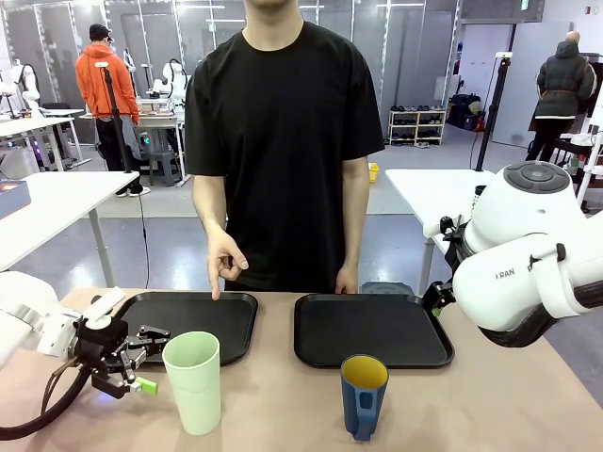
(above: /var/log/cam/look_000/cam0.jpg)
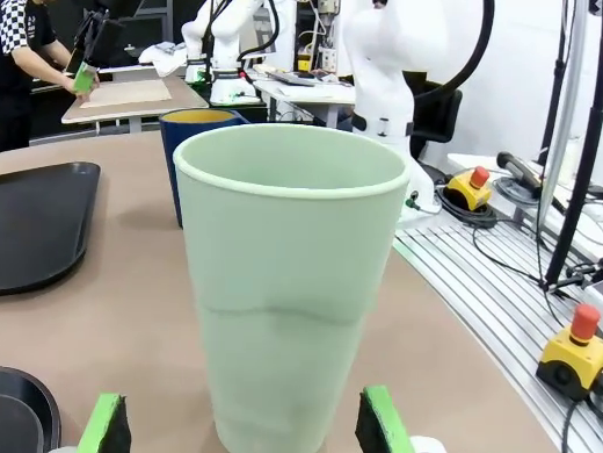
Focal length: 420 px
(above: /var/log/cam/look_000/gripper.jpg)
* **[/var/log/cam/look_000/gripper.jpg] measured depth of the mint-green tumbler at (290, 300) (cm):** 14
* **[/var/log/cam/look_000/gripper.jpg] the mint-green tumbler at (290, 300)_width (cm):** 7
